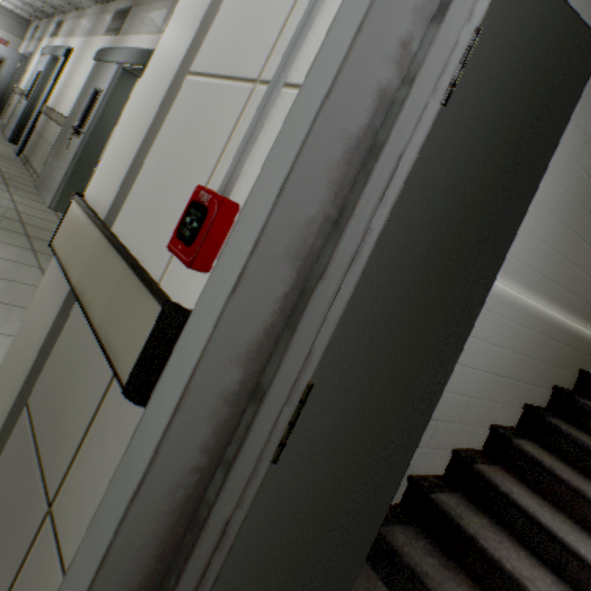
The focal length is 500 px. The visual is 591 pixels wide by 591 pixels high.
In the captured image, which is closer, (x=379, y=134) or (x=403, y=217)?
(x=379, y=134)

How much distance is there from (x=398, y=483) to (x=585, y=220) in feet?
8.17

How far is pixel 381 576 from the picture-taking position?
252 cm

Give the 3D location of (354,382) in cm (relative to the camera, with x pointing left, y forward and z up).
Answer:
(-13, 109, -18)

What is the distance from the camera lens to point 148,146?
4.67ft

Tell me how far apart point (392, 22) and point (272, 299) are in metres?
0.53

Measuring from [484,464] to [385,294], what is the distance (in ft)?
7.59

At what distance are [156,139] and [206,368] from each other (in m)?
0.80

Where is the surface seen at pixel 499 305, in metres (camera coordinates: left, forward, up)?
(-1.16, 2.74, -0.06)

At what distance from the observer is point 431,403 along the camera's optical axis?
1.20 m

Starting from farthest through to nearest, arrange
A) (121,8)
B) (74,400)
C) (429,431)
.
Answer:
(121,8) → (429,431) → (74,400)

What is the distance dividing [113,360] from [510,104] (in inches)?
38.4

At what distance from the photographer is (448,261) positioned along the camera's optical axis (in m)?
1.08

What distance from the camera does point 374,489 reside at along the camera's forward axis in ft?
3.98

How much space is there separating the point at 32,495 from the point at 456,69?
4.34ft

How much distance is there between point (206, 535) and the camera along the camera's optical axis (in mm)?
994

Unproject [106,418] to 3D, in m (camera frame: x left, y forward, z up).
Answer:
(0.37, 1.14, -0.24)

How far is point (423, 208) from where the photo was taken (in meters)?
1.01

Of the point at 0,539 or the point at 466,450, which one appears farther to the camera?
the point at 466,450

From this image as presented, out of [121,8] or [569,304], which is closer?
[569,304]

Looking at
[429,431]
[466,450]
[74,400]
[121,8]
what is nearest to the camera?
[74,400]

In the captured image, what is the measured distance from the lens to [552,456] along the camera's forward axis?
3.01m

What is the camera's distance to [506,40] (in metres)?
0.95
